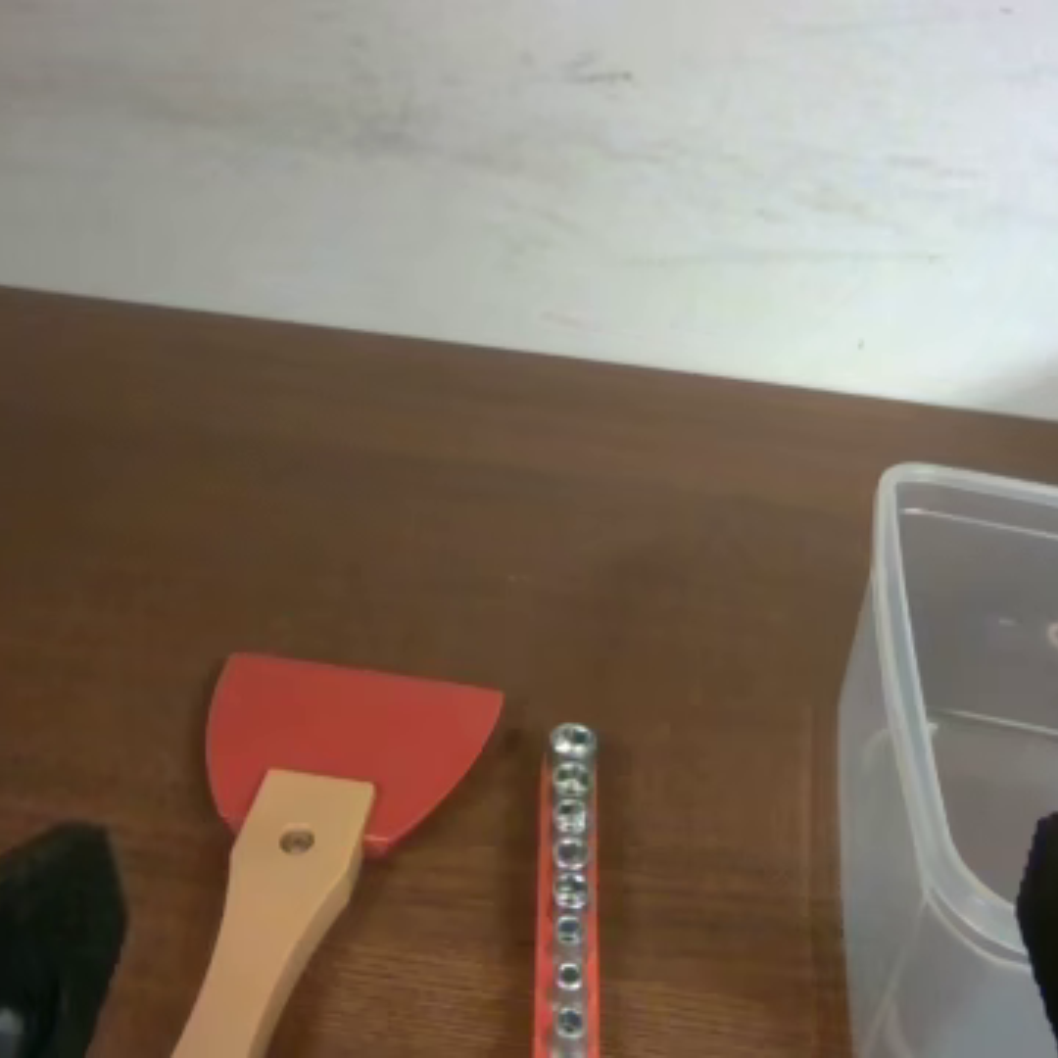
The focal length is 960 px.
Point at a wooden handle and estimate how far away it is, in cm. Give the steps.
Pixel: (304, 824)
Endpoints: (223, 906), (322, 935)
Size in the image = sqrt((322 - 223)^2 + (935 - 906)^2) = 103 px
True size ≈ 2.7 cm
Depth = focal length * true size / size in the image = 960 * 2.7 / 103 = 25.2 cm
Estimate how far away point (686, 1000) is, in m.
0.262
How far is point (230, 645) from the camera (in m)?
0.361
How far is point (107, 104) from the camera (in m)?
0.562
